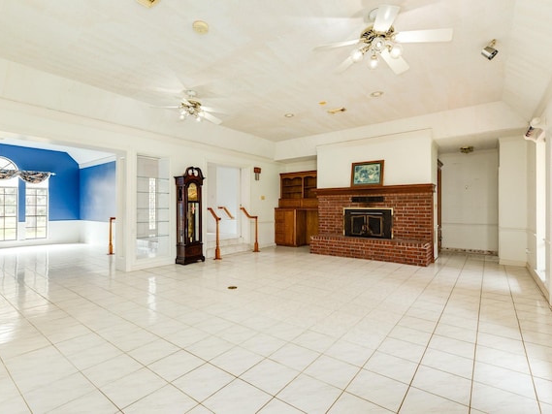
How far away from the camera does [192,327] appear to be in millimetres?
3009

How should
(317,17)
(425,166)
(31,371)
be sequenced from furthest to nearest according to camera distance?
(425,166), (317,17), (31,371)

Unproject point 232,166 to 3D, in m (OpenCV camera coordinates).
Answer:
(-1.24, -1.15, 7.95)

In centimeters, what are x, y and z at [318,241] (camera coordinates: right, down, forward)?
(113, 93, 756)

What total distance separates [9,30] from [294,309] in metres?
4.66

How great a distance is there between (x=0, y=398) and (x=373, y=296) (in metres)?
3.94

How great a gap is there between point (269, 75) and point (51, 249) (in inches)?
346

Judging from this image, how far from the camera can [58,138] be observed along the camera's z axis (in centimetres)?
457

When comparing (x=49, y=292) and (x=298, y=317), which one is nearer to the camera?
(x=298, y=317)

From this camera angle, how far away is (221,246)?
764cm

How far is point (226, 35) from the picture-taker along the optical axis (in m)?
3.32

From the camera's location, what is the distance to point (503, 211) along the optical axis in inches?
250

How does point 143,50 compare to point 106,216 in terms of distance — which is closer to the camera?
point 143,50

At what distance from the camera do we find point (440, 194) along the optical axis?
8.24 meters

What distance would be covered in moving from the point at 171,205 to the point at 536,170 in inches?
276

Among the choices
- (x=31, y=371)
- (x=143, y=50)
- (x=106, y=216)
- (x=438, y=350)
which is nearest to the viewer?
(x=31, y=371)

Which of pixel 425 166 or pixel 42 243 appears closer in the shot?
pixel 425 166

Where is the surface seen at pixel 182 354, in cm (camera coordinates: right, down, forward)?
(-82, 129, 245)

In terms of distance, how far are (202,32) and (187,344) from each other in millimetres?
3349

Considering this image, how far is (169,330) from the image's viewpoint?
293 centimetres

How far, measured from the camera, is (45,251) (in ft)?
27.0

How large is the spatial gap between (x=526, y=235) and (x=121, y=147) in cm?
847

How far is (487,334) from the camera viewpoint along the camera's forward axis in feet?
9.45
